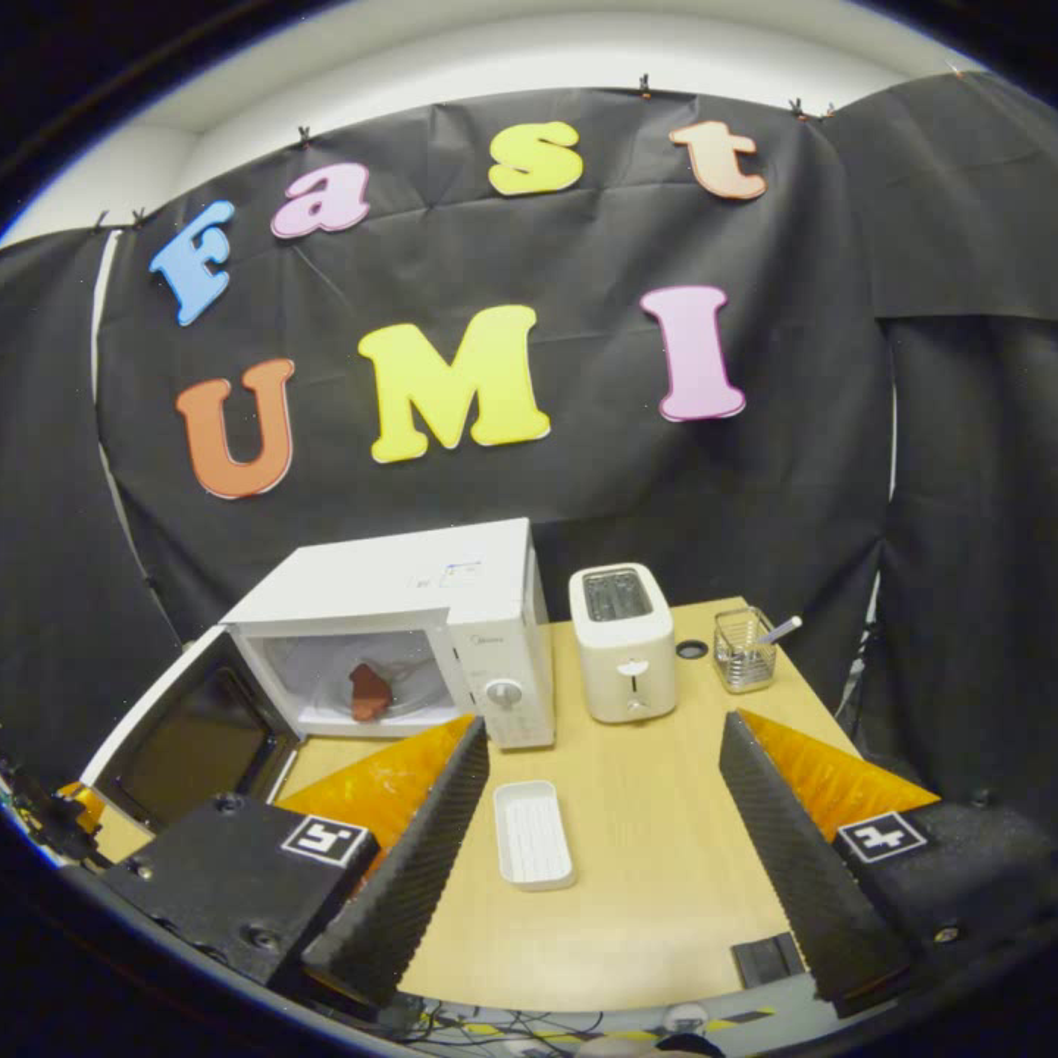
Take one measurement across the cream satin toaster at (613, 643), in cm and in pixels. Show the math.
True size ≈ 11.7 cm
Edges: (580, 650), (674, 633)
Size in the image = √((674 - 580)² + (650 - 633)²) = 96 px
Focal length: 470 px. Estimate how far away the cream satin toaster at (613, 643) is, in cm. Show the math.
Distance from the camera = focal length × true size / size in the image = 470 × 11.7 / 96 = 57.3 cm
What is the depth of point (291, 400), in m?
0.77
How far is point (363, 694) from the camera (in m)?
0.61
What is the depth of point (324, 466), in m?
0.83
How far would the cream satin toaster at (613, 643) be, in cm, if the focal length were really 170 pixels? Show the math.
Distance from the camera = focal length × true size / size in the image = 170 × 11.7 / 96 = 20.7 cm
